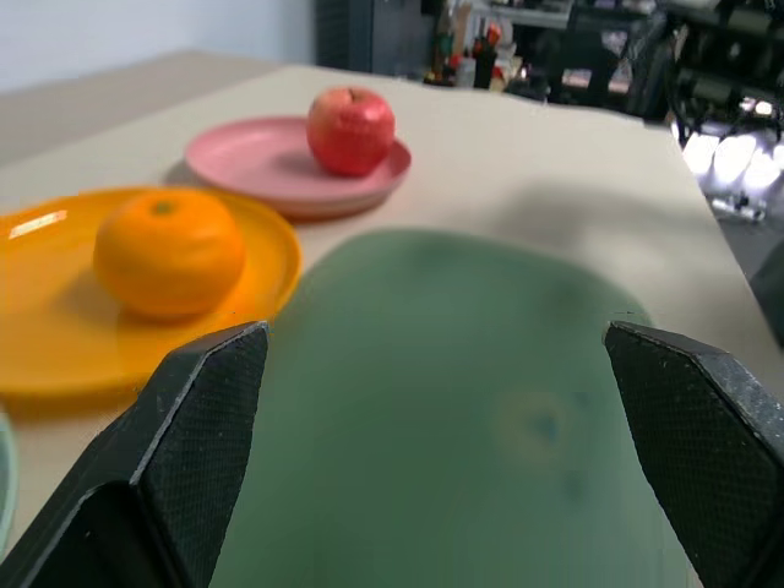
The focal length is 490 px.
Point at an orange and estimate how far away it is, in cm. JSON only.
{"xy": [169, 248], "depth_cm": 22.4}
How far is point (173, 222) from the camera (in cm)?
22.8
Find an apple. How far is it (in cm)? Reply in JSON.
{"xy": [349, 119], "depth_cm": 38.6}
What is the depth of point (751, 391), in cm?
6.7
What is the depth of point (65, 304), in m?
0.258
